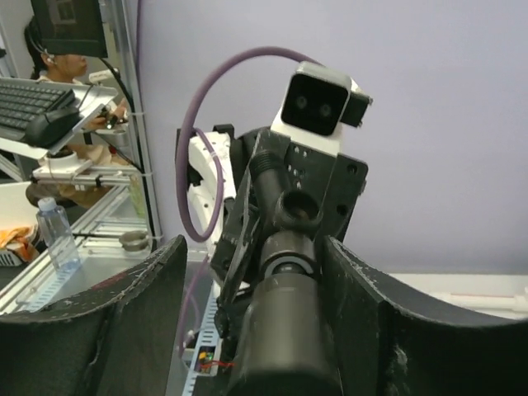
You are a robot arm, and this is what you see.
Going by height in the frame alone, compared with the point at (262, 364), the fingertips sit higher.
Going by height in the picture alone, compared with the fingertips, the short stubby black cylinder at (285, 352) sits lower.
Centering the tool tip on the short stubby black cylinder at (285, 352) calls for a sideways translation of 0.01 metres right.
